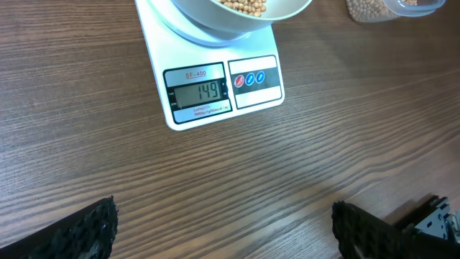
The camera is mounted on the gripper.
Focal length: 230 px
the scale display at 198,93 span across ... 2.0cm
range the scale display at 198,93 to the bowl at 206,11 ... 8.4cm
the scale display at 198,93 or the bowl in front ... the bowl
